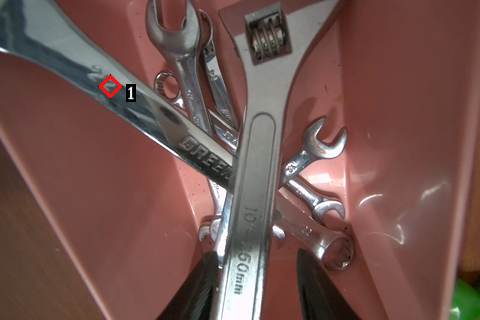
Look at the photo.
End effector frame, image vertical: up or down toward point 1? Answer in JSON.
{"result": "up"}
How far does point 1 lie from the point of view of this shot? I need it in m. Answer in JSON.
{"result_m": 0.074}
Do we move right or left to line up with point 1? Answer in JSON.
{"result": "left"}
